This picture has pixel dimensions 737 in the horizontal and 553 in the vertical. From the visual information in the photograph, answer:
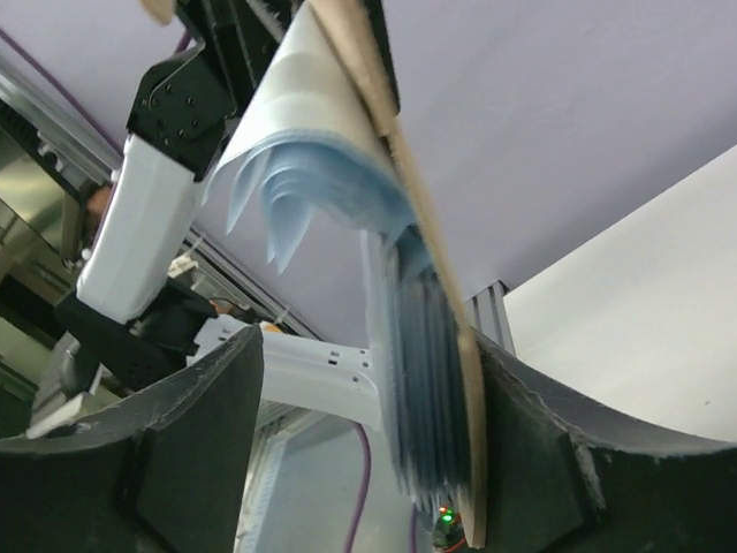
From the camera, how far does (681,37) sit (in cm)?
55.8

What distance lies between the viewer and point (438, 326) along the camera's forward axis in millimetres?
107

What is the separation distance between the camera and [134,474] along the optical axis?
0.211 feet

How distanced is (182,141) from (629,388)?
1.402ft

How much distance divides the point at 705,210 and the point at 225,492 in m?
0.595

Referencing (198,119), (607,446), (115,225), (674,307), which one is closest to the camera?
(607,446)

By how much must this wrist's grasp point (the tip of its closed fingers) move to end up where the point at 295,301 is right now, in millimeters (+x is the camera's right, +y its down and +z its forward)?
(-117, 23, 666)

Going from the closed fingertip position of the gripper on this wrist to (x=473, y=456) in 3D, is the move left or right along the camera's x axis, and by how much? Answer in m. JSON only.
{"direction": "right", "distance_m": 0.027}

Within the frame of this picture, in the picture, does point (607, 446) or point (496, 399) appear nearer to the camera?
point (607, 446)

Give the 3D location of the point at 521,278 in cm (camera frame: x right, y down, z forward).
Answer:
(22.7, 0.3, 74.3)

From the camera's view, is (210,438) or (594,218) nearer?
(210,438)

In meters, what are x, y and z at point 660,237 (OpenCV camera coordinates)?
(0.327, -0.043, 0.559)

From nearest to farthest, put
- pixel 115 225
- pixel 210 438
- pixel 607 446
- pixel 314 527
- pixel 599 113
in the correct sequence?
pixel 607 446 < pixel 210 438 < pixel 115 225 < pixel 599 113 < pixel 314 527

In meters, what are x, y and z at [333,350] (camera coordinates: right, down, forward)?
(-0.032, 0.068, 0.455)

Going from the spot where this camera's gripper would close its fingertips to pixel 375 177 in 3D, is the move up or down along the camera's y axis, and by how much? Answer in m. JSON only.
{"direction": "up", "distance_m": 0.037}

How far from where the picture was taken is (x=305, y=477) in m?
0.764

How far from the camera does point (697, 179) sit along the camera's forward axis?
0.580 metres

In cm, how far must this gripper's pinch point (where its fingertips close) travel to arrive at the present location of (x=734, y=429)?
36.2

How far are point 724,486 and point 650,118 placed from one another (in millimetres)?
677

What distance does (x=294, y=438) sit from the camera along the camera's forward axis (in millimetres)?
885

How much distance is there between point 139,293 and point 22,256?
505.9 cm

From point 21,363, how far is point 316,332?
491.1cm

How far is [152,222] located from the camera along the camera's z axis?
36.9cm

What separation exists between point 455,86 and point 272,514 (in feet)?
2.192

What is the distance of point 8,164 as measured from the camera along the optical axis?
61.7 cm

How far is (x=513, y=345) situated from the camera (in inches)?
24.44

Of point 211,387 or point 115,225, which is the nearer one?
point 211,387
